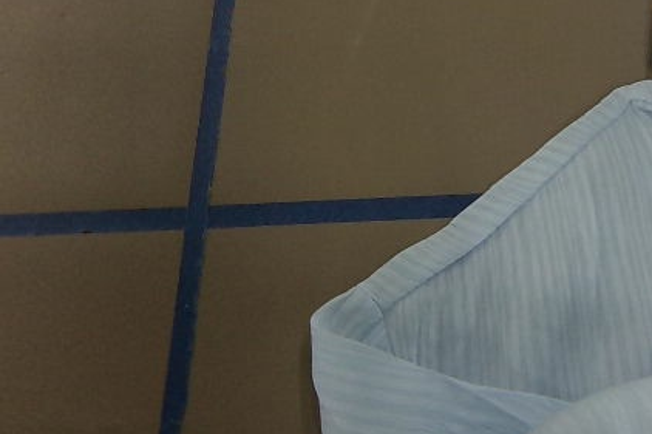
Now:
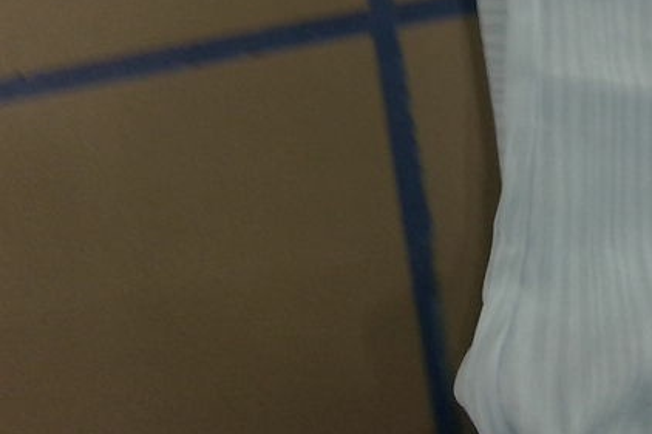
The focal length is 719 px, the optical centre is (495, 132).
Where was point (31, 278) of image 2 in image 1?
out of view
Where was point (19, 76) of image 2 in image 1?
out of view
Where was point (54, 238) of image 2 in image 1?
out of view
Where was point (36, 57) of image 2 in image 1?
out of view
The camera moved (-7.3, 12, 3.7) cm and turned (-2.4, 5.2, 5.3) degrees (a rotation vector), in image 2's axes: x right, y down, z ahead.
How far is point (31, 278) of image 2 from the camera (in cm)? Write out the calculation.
Match in image 1: out of view, so can't triangulate
Estimated depth: about 21.8 cm
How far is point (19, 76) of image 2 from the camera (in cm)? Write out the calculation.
Match in image 1: out of view, so can't triangulate
Estimated depth: about 23.7 cm
